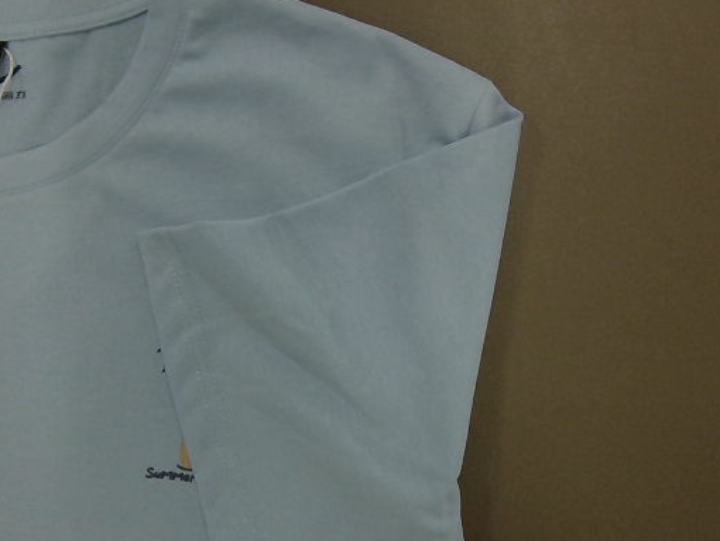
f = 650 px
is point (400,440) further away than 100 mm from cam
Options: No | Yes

Yes

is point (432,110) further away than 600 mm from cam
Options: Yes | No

No

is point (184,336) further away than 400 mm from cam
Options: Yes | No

No

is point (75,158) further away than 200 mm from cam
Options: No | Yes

Yes

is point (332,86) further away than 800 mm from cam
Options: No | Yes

No

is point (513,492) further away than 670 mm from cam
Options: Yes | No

No

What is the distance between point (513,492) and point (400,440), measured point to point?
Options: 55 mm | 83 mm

55 mm

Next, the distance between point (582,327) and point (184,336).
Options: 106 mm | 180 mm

180 mm

